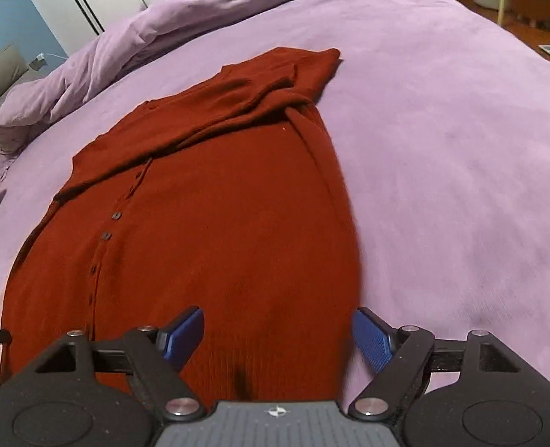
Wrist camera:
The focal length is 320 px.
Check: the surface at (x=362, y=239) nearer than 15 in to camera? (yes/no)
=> yes
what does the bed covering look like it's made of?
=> soft fabric
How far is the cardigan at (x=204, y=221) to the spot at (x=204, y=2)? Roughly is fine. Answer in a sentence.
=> I get 32 in.
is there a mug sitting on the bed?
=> no, there's no mug on the bed.
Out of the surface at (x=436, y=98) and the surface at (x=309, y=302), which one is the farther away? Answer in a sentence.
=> I'd go with the surface at (x=436, y=98).
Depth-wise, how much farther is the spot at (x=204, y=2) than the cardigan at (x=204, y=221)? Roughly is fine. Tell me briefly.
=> Roughly 19 in farther from the camera.
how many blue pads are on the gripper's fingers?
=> there are two blue pads.
